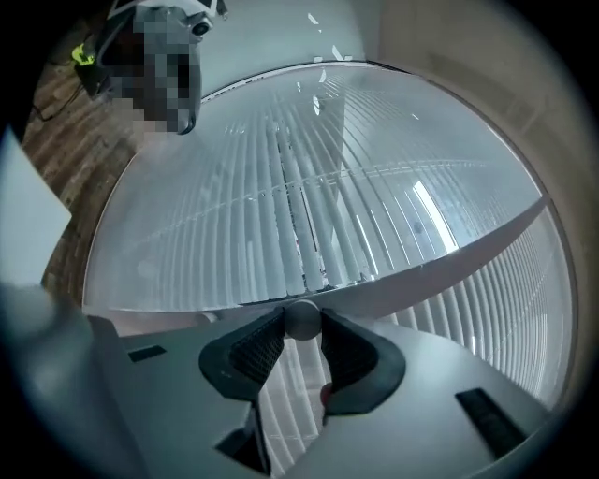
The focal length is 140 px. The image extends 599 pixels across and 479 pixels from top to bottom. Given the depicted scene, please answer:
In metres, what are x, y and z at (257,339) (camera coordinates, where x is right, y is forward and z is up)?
(-0.024, 0.069, -0.058)

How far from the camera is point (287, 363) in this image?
0.349ft

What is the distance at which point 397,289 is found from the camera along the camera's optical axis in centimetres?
10.8

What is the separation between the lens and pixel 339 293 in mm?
116

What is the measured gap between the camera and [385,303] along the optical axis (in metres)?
0.105

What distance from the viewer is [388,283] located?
112 millimetres

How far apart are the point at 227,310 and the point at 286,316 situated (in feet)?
0.214

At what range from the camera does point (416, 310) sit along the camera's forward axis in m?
0.103

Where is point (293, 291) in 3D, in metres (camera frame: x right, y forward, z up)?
(-0.007, 0.138, -0.054)

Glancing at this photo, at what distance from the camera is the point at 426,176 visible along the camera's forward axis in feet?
0.562

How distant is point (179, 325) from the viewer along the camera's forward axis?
0.382 ft

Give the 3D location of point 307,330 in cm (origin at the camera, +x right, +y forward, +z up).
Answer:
(0.6, 10.5, -7.7)

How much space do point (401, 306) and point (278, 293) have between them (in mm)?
117

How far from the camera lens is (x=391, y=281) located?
11.2 centimetres

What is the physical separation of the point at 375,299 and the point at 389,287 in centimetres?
1.7
